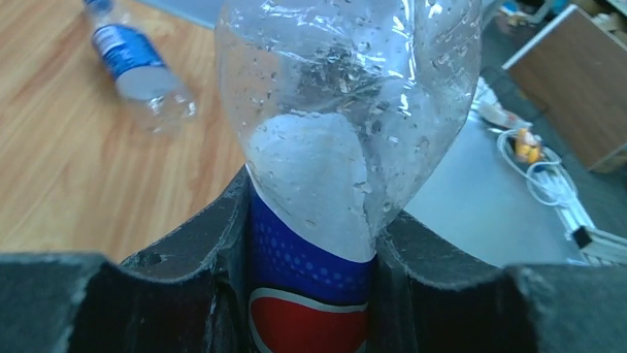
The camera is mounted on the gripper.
Query: How about the bottle at <153, 92>, does it exceed 40 millimeters across? Write 1 for yes and 0 for no.
Result: 1
